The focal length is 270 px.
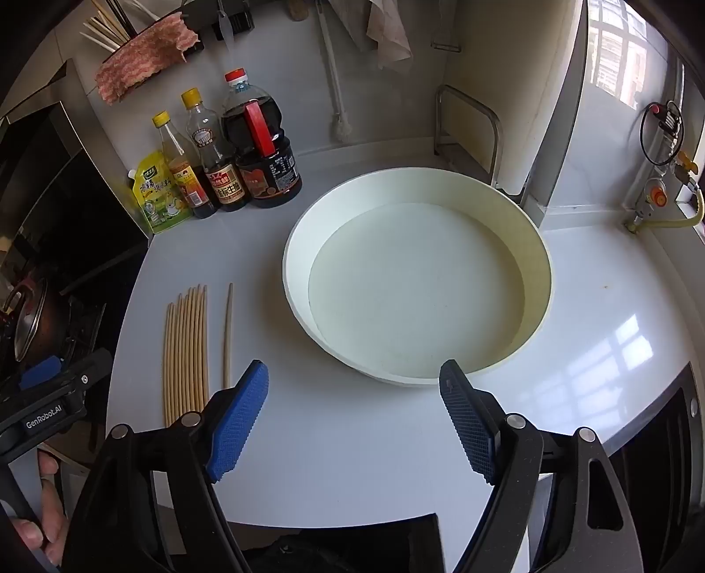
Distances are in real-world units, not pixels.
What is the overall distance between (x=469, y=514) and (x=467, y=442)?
0.207 m

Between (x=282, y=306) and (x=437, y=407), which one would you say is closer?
(x=437, y=407)

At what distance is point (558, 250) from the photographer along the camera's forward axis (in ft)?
1.090

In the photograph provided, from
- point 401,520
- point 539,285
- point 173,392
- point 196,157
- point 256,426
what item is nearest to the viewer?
point 401,520

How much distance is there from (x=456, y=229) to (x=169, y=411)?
0.457 m

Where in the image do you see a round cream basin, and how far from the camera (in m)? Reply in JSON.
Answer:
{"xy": [308, 331], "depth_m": 0.227}

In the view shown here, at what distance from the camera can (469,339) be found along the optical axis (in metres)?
0.261

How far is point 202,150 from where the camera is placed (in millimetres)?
364

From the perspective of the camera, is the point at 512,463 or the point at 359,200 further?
the point at 359,200

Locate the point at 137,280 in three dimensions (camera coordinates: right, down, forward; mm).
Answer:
(-451, -41, 431)

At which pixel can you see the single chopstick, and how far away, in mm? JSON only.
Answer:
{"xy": [228, 335], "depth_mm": 330}

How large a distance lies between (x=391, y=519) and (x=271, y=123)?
1.784 ft

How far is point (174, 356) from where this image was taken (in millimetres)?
321

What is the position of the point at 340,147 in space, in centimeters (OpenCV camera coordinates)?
(-2.8, -30.4, 48.1)

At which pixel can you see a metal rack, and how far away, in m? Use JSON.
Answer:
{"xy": [469, 128], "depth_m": 0.341}

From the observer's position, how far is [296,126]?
43.3cm

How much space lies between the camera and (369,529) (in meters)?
0.194

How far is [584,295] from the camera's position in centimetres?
28.6

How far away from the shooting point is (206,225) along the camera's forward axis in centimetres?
47.4

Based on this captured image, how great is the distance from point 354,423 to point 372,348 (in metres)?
0.079
